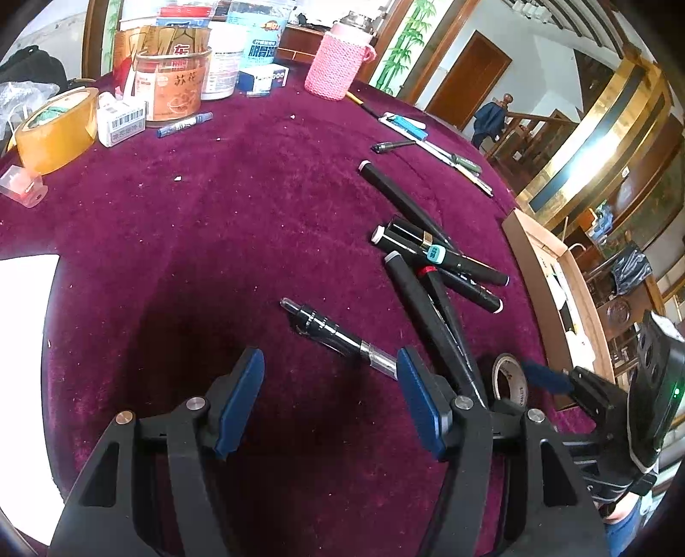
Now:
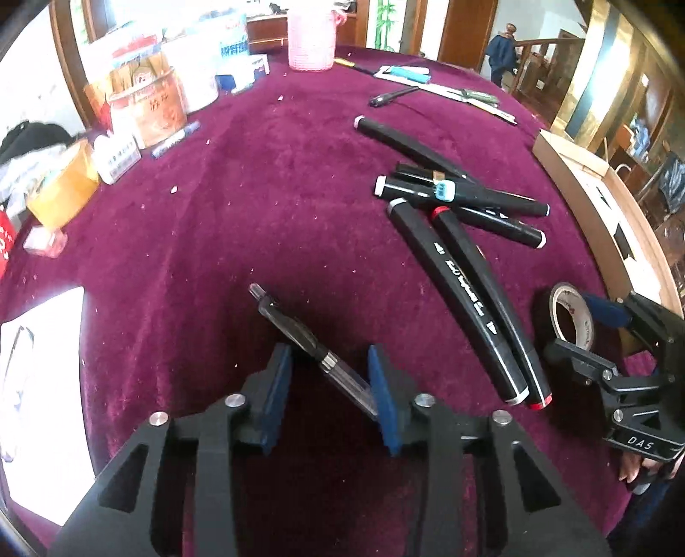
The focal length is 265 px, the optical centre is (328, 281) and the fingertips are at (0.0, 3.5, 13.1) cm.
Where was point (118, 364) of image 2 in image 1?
[95, 355]
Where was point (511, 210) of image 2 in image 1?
[479, 278]
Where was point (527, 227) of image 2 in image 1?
[489, 294]
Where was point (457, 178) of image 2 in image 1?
[441, 242]
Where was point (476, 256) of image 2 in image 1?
[450, 315]
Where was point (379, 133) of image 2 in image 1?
[380, 182]
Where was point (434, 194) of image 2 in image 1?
[424, 254]
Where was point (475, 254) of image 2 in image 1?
[449, 313]
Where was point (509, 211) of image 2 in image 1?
[477, 278]
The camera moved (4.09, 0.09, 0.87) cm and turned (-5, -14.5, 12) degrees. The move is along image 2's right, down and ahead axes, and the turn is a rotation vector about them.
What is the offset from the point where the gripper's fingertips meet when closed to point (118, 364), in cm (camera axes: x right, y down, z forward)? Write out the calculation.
In image 1: (95, 355)
Lens distortion: too large to triangulate
Depth: about 11.4 cm
Right of the camera: about -12.5 cm
Down from the camera: about 4.9 cm
From the fingertips = (right, down, depth) - fingertips = (-12.5, 4.9, 11.4) - (0.0, 3.5, 13.1) = (-12.5, 1.4, -1.7) cm
Between the fingers? no
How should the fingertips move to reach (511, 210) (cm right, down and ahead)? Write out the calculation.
In image 1: (479, 278)
Lens distortion: too large to triangulate
Depth: about 16.8 cm
Right of the camera: about 14.5 cm
Down from the camera: about -5.6 cm
From the fingertips = (right, down, depth) - fingertips = (14.5, -5.6, 16.8) - (0.0, 3.5, 13.1) = (14.5, -9.1, 3.7) cm
Between the fingers? no
